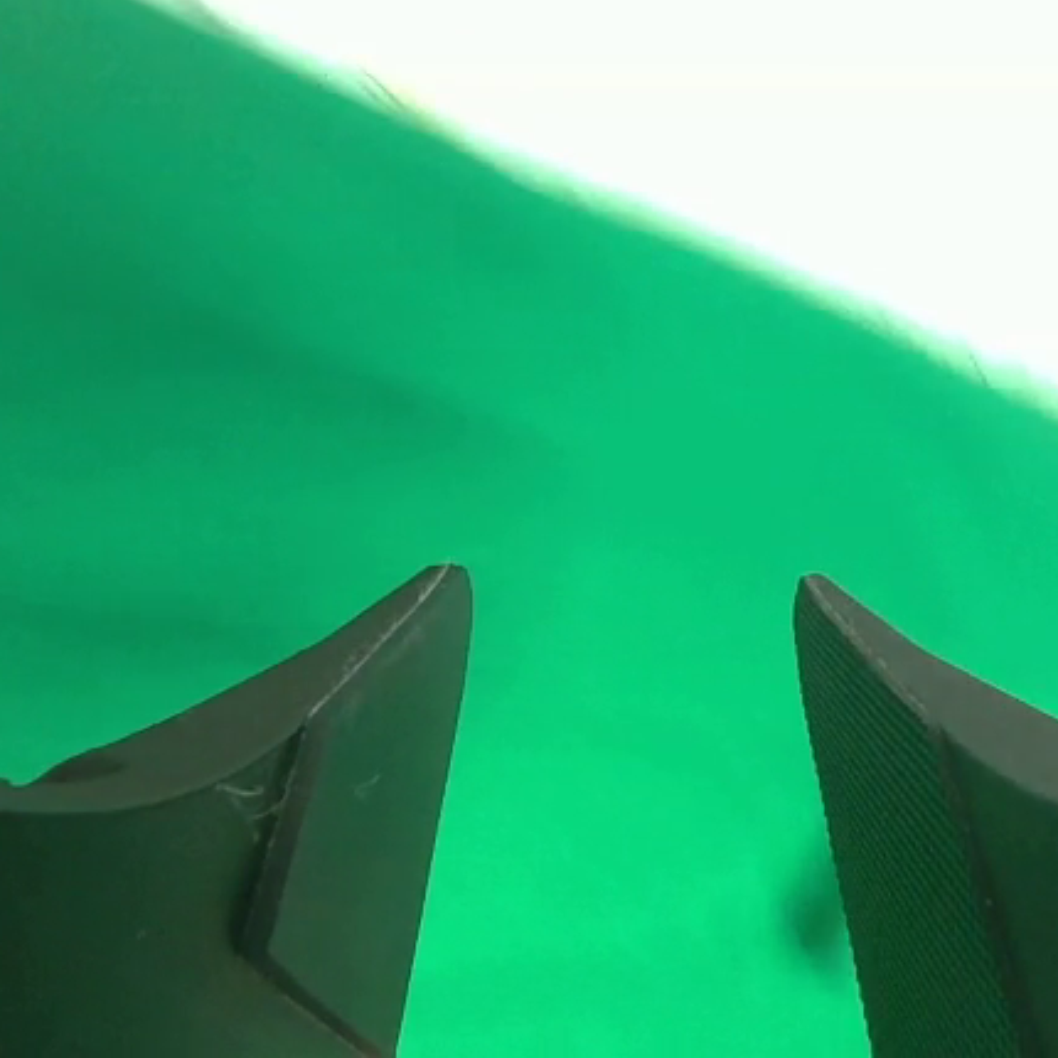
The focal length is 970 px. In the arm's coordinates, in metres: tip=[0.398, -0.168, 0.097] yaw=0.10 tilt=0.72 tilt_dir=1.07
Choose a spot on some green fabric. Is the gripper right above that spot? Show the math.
Green fabric: pixel (227, 355)
Where the gripper would land: (472, 460)
Error right in the image ≈ -0.049 m
Error up in the image ≈ 0.027 m
Image right, in the arm's axes = (cos(yaw), sin(yaw)) = (cos(0.10), sin(0.10)) = (0.995, 0.100)
Image up, in the arm's axes = (-sin(yaw), cos(yaw)) = (-0.100, 0.995)
Move = error right × image right + error up × image up = -0.049 × (0.995, 0.100) + 0.027 × (-0.100, 0.995) = (-0.051, 0.022) m
Target = tip + move = (0.398, -0.168) + (-0.051, 0.022) = (0.347, -0.146) m
Length of the move = √((-0.051)² + 0.022²) = 0.056 m
Lined up (within 0.02 m)? 0.056 ≥ 0.02, so no
